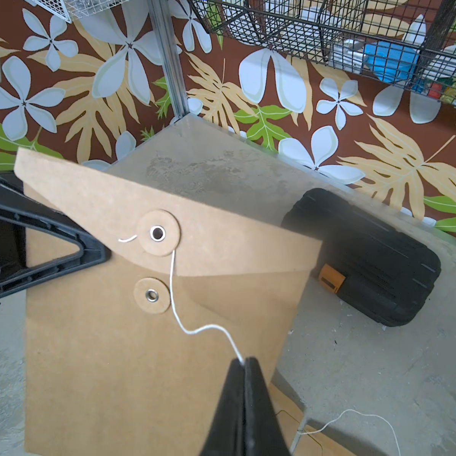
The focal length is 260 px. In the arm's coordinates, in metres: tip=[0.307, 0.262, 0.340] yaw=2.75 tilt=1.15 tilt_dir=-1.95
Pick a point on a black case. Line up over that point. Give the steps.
Black case: at (389, 268)
Where the gripper would land: (250, 429)
Offset right in the picture: about 0.222 m
Offset up in the picture: about 0.190 m
Picture right, in the arm's axes = (cos(yaw), sin(yaw)) = (cos(2.75), sin(2.75)) = (-0.924, 0.382)
Picture up, in the arm's axes = (-sin(yaw), cos(yaw)) = (-0.382, -0.924)
Move = offset right * picture right + offset up * picture up = 0.222 * (-0.924, 0.382) + 0.190 * (-0.382, -0.924) = (-0.278, -0.091) m
New position = tip + move = (0.307, 0.262) + (-0.278, -0.091) = (0.029, 0.171) m
Distance to move = sqrt((-0.278)^2 + (-0.091)^2) = 0.293 m
Lined up before the move (within 0.02 m)? 0.293 >= 0.02, so no
